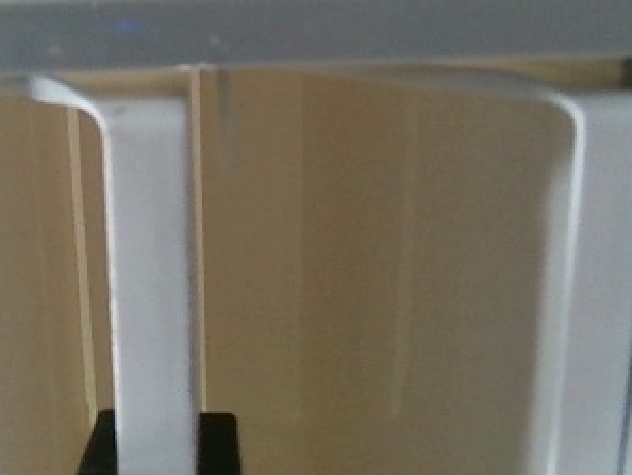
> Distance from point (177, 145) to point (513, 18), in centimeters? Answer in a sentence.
Between point (513, 18) and point (177, 145), the distance is 5.1 centimeters.
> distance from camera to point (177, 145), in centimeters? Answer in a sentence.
Point (177, 145) appears at a camera distance of 11.8 centimeters.
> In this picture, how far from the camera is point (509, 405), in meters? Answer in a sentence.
Point (509, 405) appears at a camera distance of 0.173 meters.
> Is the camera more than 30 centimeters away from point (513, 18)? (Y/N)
N.
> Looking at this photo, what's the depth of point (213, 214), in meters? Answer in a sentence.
From where the picture was taken, point (213, 214) is about 0.333 meters away.
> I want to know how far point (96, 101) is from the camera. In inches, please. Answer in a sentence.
The camera sees point (96, 101) at a depth of 4.5 inches.
